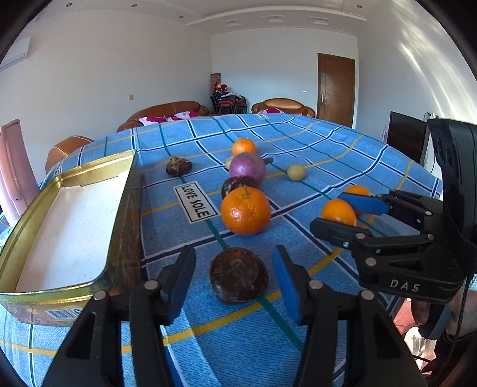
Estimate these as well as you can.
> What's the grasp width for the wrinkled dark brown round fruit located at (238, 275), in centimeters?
3.8
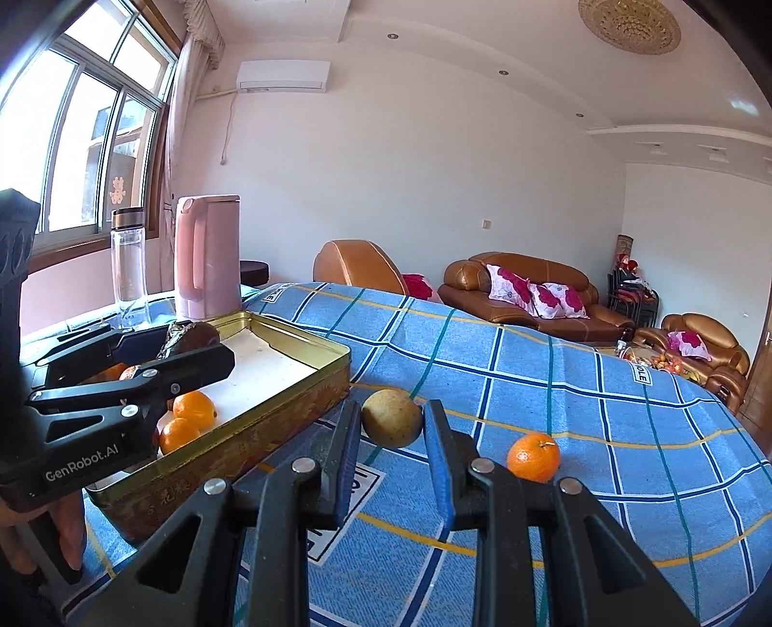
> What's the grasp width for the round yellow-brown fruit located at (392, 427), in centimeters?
2.4
